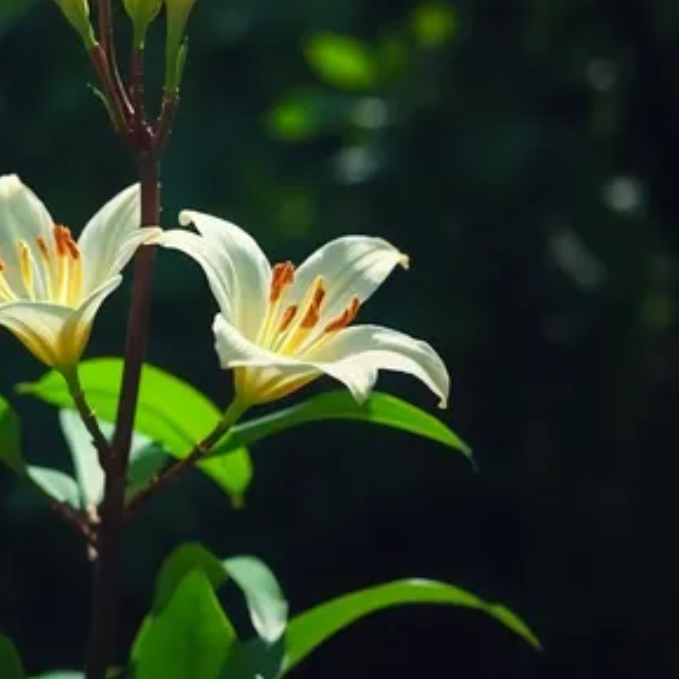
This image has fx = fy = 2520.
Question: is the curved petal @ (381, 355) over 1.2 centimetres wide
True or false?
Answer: True

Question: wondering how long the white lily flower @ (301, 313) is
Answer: About 11.2 centimetres

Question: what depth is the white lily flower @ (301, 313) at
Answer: About 91.8 centimetres

